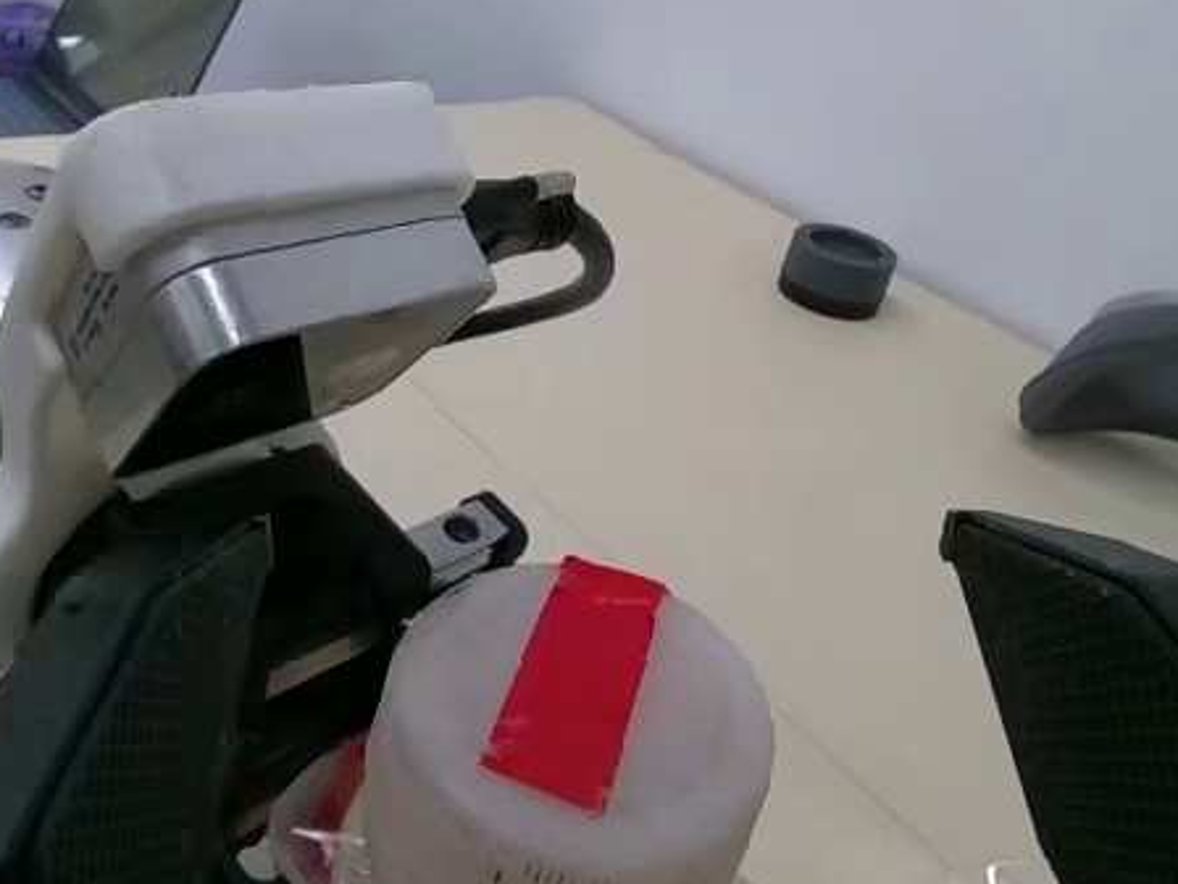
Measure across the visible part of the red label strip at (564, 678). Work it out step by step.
Actual size ≈ 1.1 cm
Opposite edges: (522, 664), (634, 701)
Size in the image = sqrt((634 - 522)^2 + (701 - 664)^2) = 118 px
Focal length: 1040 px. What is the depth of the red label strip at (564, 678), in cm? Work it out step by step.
Depth = focal length * actual size / size in the image = 1040 * 1.1 / 118 = 9.7 cm
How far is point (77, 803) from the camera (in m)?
0.062
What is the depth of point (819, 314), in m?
0.644
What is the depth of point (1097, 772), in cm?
7.9
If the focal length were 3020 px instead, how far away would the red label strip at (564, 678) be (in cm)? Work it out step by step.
Depth = focal length * actual size / size in the image = 3020 * 1.1 / 118 = 28.2 cm
